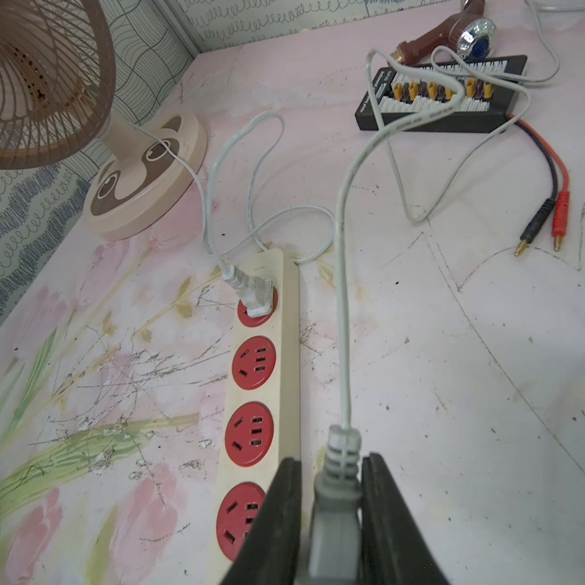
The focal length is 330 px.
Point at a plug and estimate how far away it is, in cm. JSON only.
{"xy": [256, 289], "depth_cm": 23.7}
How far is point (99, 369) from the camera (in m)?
0.352
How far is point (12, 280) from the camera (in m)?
0.528
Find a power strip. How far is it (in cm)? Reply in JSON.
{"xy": [262, 388], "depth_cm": 22.9}
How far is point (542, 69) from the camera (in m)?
0.290
